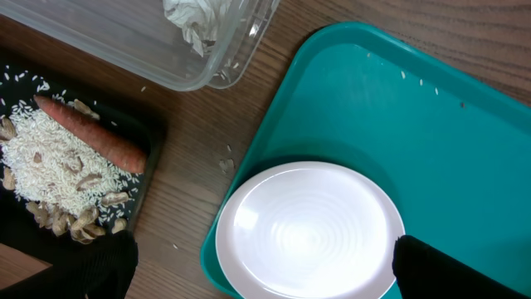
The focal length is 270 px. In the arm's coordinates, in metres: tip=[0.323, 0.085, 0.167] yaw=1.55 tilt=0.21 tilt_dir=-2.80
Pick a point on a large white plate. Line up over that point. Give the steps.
Large white plate: at (310, 227)
Going straight down, the gripper lands at: (279, 139)
Error right in the image ≈ 0.036 m
Error up in the image ≈ -0.093 m
Image right, in the arm's axes = (cos(yaw), sin(yaw)) = (cos(1.55), sin(1.55)) = (0.021, 1.000)
Image up, in the arm's axes = (-sin(yaw), cos(yaw)) = (-1.000, 0.021)
Move = error right × image right + error up × image up = 0.036 × (0.021, 1.000) + (-0.093) × (-1.000, 0.021) = (0.094, 0.034) m
New position = tip + move = (0.323, 0.085) + (0.094, 0.034) = (0.417, 0.119) m
Length of the move = √(0.094² + 0.034²) = 0.100 m
Lined up to begin with (within 0.02 m)? 0.100 ≥ 0.02, so no
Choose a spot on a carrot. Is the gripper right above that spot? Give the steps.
Carrot: at (117, 149)
Going straight down, the gripper lands at: (279, 139)
Error right in the image ≈ -0.150 m
Error up in the image ≈ -0.008 m
Image right, in the arm's axes = (cos(yaw), sin(yaw)) = (cos(1.55), sin(1.55)) = (0.021, 1.000)
Image up, in the arm's axes = (-sin(yaw), cos(yaw)) = (-1.000, 0.021)
Move = error right × image right + error up × image up = -0.150 × (0.021, 1.000) + (-0.008) × (-1.000, 0.021) = (0.005, -0.150) m
New position = tip + move = (0.323, 0.085) + (0.005, -0.150) = (0.328, -0.065) m
Length of the move = √(0.005² + (-0.150)²) = 0.150 m
Lined up (within 0.02 m)? 0.150 ≥ 0.02, so no
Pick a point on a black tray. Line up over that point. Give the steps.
Black tray: at (30, 239)
Going straight down, the gripper lands at: (279, 139)
Error right in the image ≈ -0.281 m
Error up in the image ≈ -0.125 m
Image right, in the arm's axes = (cos(yaw), sin(yaw)) = (cos(1.55), sin(1.55)) = (0.021, 1.000)
Image up, in the arm's axes = (-sin(yaw), cos(yaw)) = (-1.000, 0.021)
Move = error right × image right + error up × image up = -0.281 × (0.021, 1.000) + (-0.125) × (-1.000, 0.021) = (0.119, -0.284) m
New position = tip + move = (0.323, 0.085) + (0.119, -0.284) = (0.442, -0.199) m
Length of the move = √(0.119² + (-0.284)²) = 0.308 m
Lined up to begin with (within 0.02 m)? 0.308 ≥ 0.02, so no
